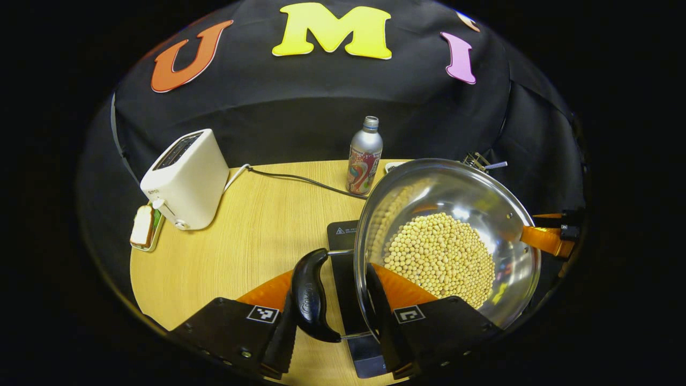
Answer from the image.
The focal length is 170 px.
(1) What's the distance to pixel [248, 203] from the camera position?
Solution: Roughly 34.3 centimetres from the viewpoint.
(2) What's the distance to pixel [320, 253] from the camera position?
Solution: Roughly 13.1 centimetres from the viewpoint.
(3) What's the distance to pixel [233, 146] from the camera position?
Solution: Roughly 46.2 centimetres from the viewpoint.
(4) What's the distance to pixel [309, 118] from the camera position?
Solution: Roughly 47.2 centimetres from the viewpoint.
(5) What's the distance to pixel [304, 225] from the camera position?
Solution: Roughly 32.0 centimetres from the viewpoint.
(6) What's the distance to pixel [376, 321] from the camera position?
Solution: Roughly 6.9 centimetres from the viewpoint.
